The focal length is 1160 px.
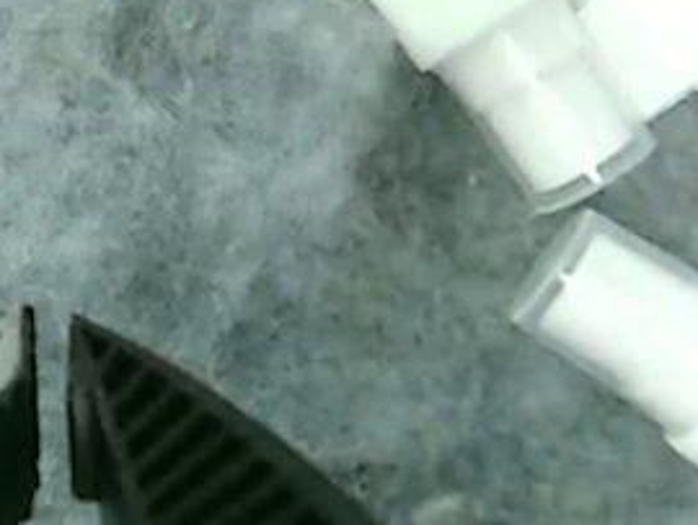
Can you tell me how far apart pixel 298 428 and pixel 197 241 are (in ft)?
0.086

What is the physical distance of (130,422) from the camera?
11.1cm

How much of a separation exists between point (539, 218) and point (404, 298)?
0.020m

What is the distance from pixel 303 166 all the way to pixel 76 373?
0.044 m

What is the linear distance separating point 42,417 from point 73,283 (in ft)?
0.056

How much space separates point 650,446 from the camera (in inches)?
5.87

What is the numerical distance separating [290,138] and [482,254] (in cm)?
2.8

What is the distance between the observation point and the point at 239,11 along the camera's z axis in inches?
5.94

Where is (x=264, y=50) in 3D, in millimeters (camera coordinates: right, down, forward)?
(-11, -27, 150)

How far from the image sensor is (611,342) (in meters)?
0.138

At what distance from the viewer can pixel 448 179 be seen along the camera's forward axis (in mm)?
151

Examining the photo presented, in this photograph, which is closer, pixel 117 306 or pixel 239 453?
pixel 239 453

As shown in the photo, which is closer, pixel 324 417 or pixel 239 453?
pixel 239 453

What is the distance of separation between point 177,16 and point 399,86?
0.030m

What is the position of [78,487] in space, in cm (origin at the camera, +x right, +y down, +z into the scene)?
(-2.7, 2.3, 11.5)

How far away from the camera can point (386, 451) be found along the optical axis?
0.474 feet

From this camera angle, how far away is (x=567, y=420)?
0.486 feet

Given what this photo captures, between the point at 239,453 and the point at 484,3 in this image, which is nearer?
the point at 239,453

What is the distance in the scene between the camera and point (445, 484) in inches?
5.70

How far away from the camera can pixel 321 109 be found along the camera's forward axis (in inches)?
5.91

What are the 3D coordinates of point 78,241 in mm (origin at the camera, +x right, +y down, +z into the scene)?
(-34, -3, 143)
